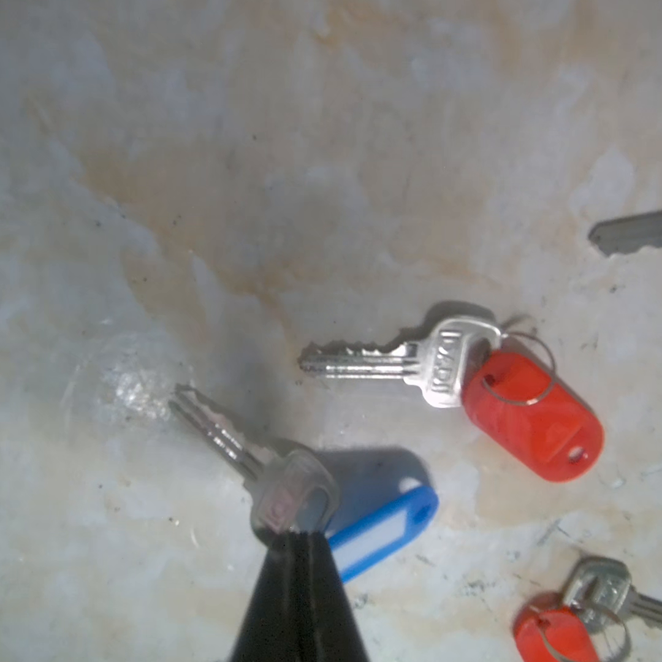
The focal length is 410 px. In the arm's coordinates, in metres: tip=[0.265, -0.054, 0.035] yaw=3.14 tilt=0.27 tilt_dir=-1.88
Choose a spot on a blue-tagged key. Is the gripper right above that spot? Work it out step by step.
Blue-tagged key: at (371, 534)
Where the gripper would land: (305, 495)
Error right in the picture ≈ 0.019 m
Error up in the picture ≈ -0.012 m
Picture right, in the arm's axes = (cos(yaw), sin(yaw)) = (cos(3.14), sin(3.14)) = (-1.000, 0.002)
Picture up, in the arm's axes = (-sin(yaw), cos(yaw)) = (-0.002, -1.000)
Move = error right × picture right + error up × picture up = 0.019 × (-1.000, 0.002) + (-0.012) × (-0.002, -1.000) = (-0.019, 0.012) m
New position = tip + move = (0.265, -0.054) + (-0.019, 0.012) = (0.246, -0.042) m
Length of the move = √((-0.019)² + 0.012²) = 0.022 m
Lined up (within 0.02 m)? 0.022 ≥ 0.02, so no
